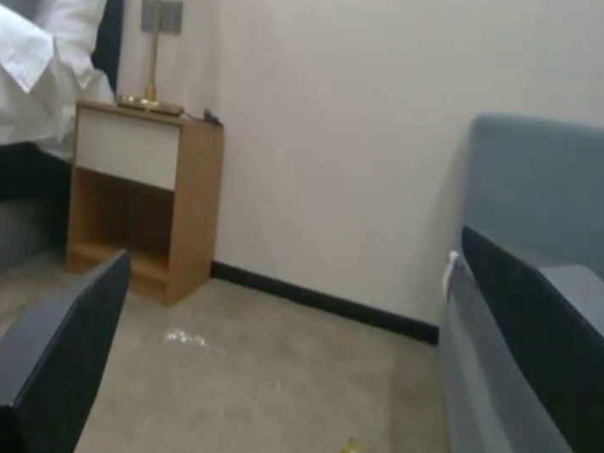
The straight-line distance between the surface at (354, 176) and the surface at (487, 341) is 0.827m.
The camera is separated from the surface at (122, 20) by 1.539m.
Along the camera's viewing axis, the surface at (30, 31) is 1.015m out.
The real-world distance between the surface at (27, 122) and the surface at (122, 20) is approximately 0.599m.
